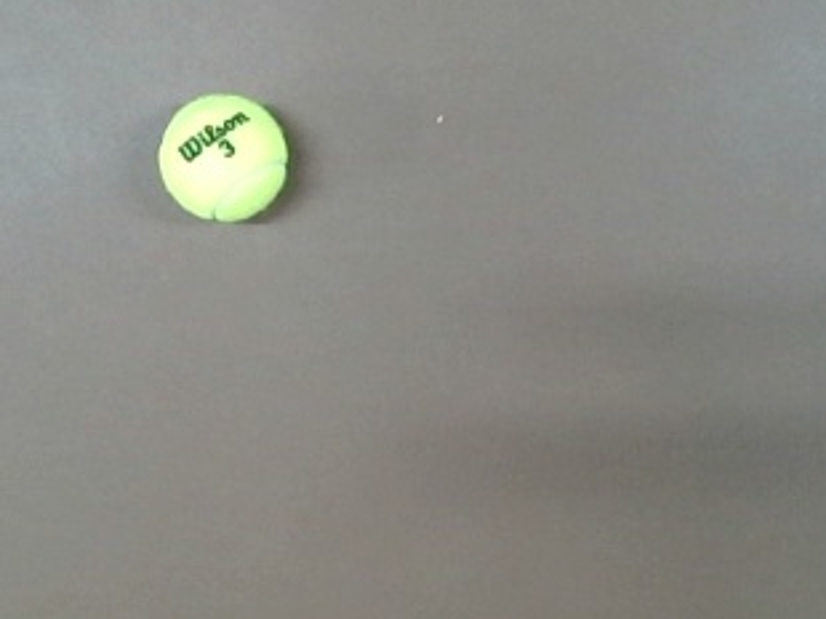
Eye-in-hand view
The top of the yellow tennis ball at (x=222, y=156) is 2 in above the floor.
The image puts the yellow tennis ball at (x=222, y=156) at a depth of 21 in.
